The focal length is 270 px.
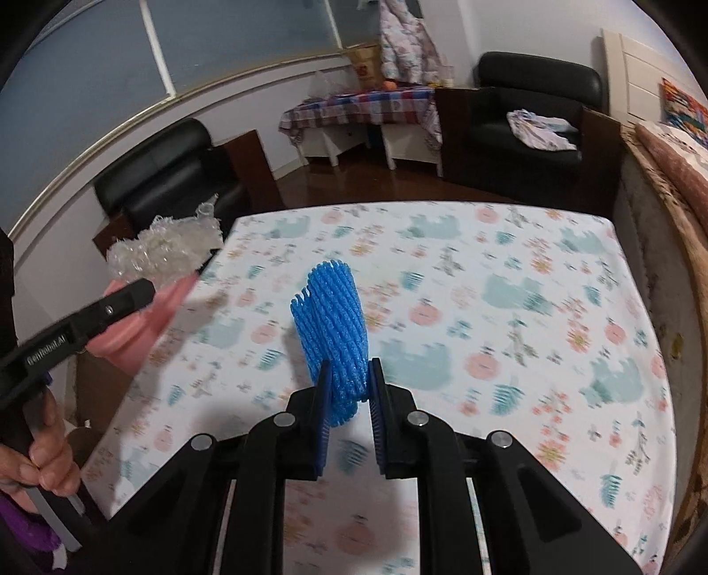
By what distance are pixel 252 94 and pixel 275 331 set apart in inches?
83.27

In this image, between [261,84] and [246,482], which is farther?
[261,84]

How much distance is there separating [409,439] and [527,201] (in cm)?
137.9

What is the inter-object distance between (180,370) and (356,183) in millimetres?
1592

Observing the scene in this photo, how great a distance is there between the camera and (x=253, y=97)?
59.86 inches

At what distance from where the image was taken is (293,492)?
13.5cm

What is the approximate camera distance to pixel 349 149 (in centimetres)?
197.8

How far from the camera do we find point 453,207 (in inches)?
11.14

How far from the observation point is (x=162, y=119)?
1120 millimetres

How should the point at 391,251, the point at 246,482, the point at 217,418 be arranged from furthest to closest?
the point at 391,251
the point at 217,418
the point at 246,482

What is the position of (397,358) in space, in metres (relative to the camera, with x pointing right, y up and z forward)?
(0.032, -0.042, 0.188)

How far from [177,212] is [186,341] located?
1204 mm

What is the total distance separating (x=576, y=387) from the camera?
0.132 metres

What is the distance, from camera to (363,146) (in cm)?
206.7

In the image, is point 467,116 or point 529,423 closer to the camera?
point 529,423

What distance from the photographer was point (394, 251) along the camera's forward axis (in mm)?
268

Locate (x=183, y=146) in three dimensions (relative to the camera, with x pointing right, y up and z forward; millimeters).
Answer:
(-1006, 919, 1210)

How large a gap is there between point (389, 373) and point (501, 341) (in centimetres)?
8.5

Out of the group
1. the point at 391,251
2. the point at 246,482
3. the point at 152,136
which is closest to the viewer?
the point at 246,482

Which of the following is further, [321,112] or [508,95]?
[321,112]

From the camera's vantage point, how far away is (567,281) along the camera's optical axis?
7.47 inches

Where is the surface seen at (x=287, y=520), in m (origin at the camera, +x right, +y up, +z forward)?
(-0.039, -0.134, 0.121)

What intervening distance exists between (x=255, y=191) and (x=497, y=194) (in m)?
1.206
